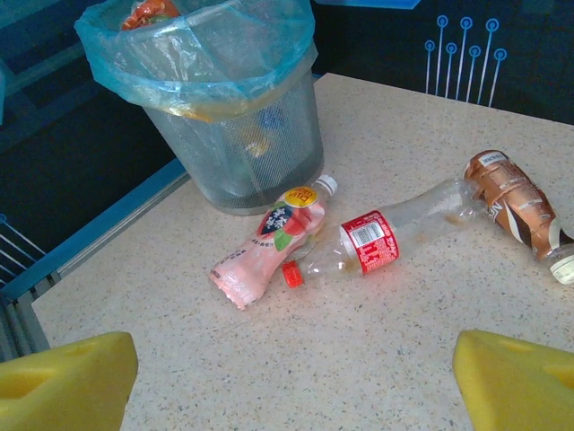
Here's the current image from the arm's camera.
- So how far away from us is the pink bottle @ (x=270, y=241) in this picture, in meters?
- about 0.414 m
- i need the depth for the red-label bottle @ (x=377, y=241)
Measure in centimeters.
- about 38.1 cm
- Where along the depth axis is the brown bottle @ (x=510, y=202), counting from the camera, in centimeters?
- about 37.8 cm
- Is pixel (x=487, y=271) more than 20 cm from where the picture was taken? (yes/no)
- yes
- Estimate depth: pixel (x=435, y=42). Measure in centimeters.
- about 55.9 cm
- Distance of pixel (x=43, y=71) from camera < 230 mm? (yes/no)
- no
